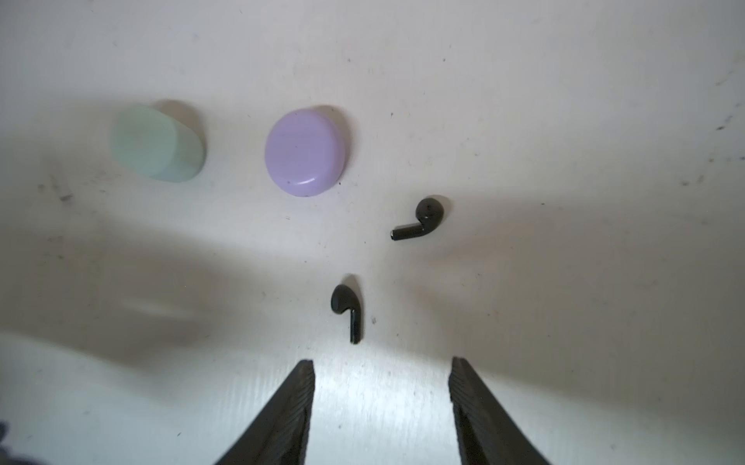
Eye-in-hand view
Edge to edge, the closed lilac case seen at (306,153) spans 2 inches.
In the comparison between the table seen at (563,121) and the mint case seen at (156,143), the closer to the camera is the table.
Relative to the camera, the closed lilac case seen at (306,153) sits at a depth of 6 inches.
